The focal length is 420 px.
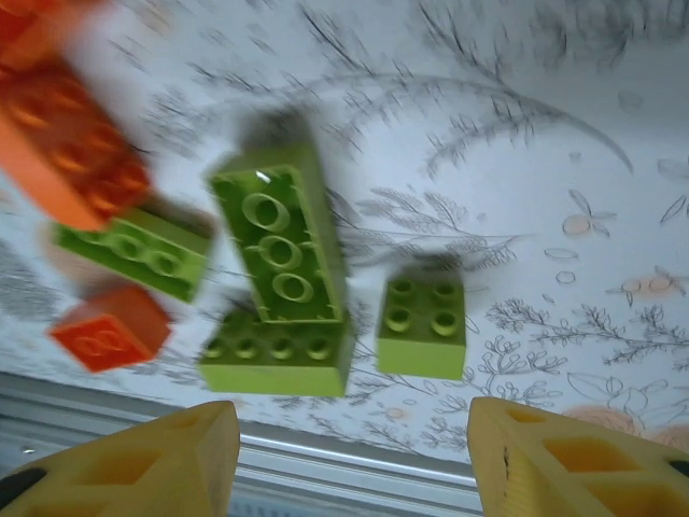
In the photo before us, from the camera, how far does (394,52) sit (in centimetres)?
12.1

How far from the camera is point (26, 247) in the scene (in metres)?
0.202

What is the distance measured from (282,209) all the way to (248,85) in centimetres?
4.2

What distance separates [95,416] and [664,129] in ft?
1.156

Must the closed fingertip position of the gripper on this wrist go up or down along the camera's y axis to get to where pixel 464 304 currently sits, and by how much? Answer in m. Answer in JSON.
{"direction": "up", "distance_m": 0.018}

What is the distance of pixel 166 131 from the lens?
150 mm

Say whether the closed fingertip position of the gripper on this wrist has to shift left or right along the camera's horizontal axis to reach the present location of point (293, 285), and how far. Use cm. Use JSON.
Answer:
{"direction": "left", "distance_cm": 2.1}

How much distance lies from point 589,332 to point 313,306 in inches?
4.39

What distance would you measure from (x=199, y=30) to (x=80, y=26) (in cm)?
4.1

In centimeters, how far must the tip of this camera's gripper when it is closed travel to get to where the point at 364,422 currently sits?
15.4

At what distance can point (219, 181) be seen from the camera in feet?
0.430

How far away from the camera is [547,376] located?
0.187 m

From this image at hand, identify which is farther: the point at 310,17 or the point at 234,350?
the point at 234,350

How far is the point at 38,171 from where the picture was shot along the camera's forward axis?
0.131 m

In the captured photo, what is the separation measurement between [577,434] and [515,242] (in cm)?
8.9

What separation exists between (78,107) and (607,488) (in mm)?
172

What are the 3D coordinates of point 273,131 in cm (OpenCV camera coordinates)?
(-2.5, -4.3, 14.3)

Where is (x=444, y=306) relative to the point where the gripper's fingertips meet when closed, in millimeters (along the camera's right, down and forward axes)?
(34, -18, 62)

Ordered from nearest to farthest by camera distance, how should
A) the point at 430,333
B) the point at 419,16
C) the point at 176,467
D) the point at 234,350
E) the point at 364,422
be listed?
the point at 176,467 → the point at 419,16 → the point at 430,333 → the point at 234,350 → the point at 364,422

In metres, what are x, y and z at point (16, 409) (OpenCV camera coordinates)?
(-0.247, 0.113, 0.310)

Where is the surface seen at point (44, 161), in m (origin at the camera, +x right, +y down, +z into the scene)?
(-0.094, -0.030, 0.128)

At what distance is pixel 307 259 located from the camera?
0.148 m

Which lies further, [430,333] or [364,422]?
[364,422]

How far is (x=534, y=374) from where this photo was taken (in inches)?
7.42

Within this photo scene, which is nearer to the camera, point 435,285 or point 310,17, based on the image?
point 310,17

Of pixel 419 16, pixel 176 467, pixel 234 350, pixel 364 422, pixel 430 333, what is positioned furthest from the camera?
pixel 364 422

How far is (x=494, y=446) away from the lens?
79 mm
